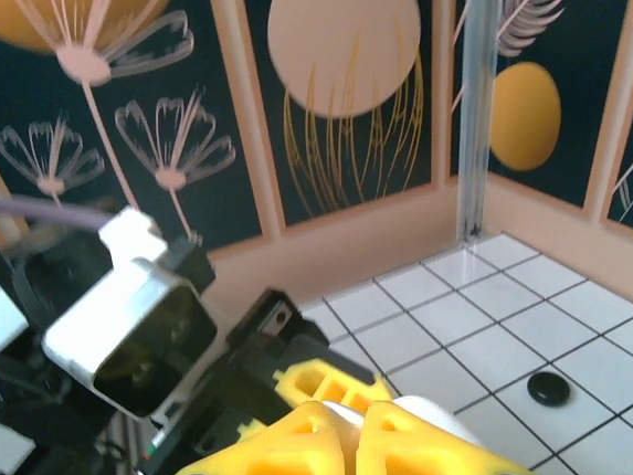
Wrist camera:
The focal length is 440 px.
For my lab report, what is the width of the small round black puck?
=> approximately 4.8 centimeters
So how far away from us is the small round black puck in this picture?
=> approximately 53.5 centimeters
